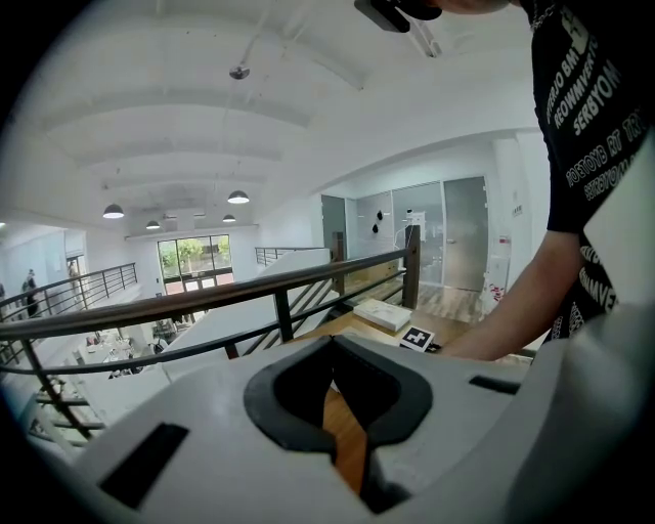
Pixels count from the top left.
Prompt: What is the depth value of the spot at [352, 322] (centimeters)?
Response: The spot at [352, 322] appears at a camera distance of 78.1 cm.

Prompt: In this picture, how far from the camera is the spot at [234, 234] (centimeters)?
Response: In this image, the depth of the spot at [234, 234] is roughly 614.5 cm.

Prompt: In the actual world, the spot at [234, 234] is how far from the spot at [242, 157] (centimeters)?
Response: The spot at [234, 234] and the spot at [242, 157] sit about 359.7 cm from each other.

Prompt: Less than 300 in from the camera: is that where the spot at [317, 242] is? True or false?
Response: true

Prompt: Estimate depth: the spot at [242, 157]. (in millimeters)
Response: The depth of the spot at [242, 157] is 3539 mm.

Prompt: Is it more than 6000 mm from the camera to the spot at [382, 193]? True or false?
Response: false

